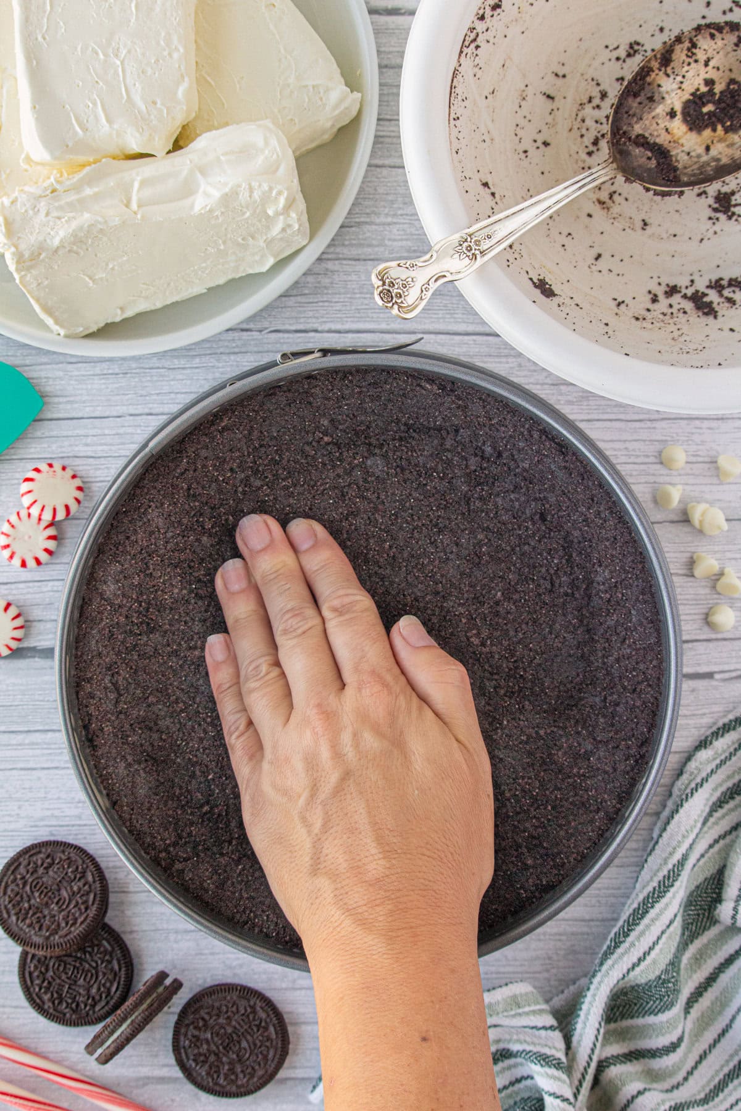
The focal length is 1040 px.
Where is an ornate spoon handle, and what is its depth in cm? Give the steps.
Position in the image: (471, 247)
Opposite edges: (378, 302), (614, 165)
Apparent size = √((614 - 378)² + (302 - 165)²) = 273 px
Actual size ≈ 9.4 cm
Depth = focal length · actual size / apparent size = 1040 · 9.4 / 273 = 35.8 cm
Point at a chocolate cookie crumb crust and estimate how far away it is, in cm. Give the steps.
Position in the image: (417, 551)
Opposite edges: (79, 631), (657, 609)
Apparent size = √((657 - 79)² + (631 - 609)²) = 578 px
Actual size ≈ 21.5 cm
Depth = focal length · actual size / apparent size = 1040 · 21.5 / 578 = 38.7 cm
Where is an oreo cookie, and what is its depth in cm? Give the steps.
Position in the image: (230, 1040)
Opposite edges: (172, 1036), (288, 1044)
Apparent size = √((288 - 172)² + (1044 - 1036)²) = 116 px
Actual size ≈ 4.9 cm
Depth = focal length · actual size / apparent size = 1040 · 4.9 / 116 = 43.9 cm
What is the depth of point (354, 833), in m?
0.370
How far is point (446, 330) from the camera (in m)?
0.441
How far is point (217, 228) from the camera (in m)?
0.383
